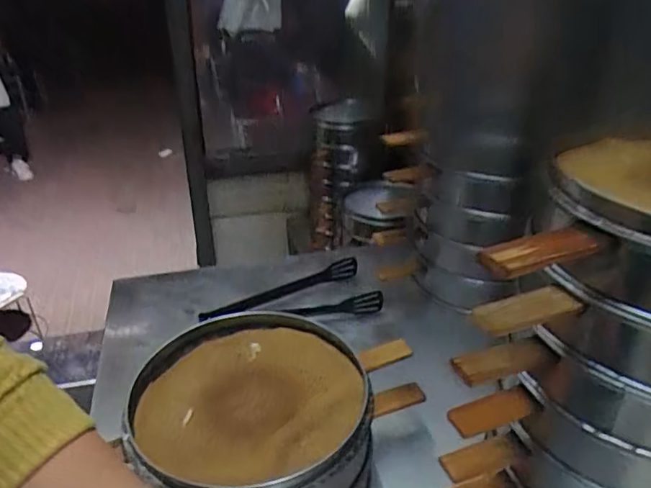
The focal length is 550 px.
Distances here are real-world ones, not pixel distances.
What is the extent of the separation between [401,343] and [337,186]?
103.9 centimetres

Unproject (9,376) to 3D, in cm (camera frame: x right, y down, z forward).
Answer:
(-19.0, 8.0, 32.8)

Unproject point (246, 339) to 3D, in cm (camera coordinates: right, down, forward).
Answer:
(-9.0, 10.9, 62.6)

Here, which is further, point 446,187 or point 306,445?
point 446,187

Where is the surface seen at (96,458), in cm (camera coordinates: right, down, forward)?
(-14.4, 13.5, 34.2)

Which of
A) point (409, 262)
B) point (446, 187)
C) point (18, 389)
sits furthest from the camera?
point (409, 262)

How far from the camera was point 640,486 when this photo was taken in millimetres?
473

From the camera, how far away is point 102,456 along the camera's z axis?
1.139 feet

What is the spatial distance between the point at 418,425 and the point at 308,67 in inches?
64.17

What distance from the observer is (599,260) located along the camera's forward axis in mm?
394

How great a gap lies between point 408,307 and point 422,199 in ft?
0.57

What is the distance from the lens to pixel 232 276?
1.05 meters

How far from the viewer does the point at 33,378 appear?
0.34 m

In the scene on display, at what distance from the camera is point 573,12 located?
17.10 inches

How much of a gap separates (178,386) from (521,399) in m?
0.34

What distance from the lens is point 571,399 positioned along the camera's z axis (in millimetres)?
492

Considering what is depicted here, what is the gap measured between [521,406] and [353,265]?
0.46 metres

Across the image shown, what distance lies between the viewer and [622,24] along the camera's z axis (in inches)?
20.30

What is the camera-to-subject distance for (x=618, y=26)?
0.51m

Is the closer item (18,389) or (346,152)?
(18,389)

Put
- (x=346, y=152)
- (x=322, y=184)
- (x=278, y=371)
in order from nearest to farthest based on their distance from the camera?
(x=278, y=371)
(x=346, y=152)
(x=322, y=184)

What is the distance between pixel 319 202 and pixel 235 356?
1.04 metres

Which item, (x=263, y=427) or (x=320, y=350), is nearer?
(x=263, y=427)
